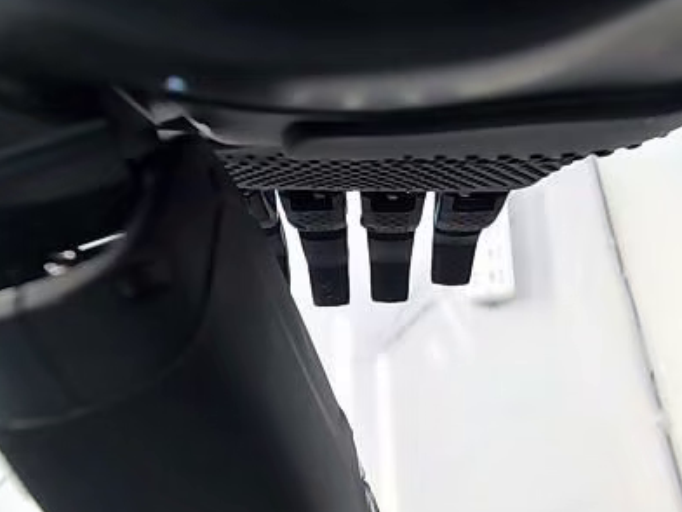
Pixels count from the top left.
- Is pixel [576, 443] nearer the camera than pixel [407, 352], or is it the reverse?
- pixel [576, 443]
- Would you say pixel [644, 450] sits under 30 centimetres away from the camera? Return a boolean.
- false
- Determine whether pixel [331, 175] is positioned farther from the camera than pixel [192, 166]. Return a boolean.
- true
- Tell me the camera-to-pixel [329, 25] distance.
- ~5.1 centimetres
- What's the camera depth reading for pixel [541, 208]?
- ~63.4 centimetres
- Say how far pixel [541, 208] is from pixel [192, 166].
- ~63.2 centimetres
